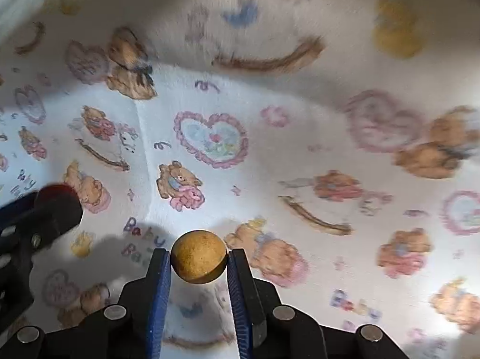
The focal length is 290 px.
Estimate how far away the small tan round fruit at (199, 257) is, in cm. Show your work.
True span ≈ 2.2 cm
Endpoints: (199, 230), (199, 283)
Span in the image = 283 - 230 = 53 px
Distance from the camera = focal length * true span / span in the image = 290 * 2.2 / 53 = 12.0 cm
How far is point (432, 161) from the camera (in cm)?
8.4
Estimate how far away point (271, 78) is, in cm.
9.5
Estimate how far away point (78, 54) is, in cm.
12.6
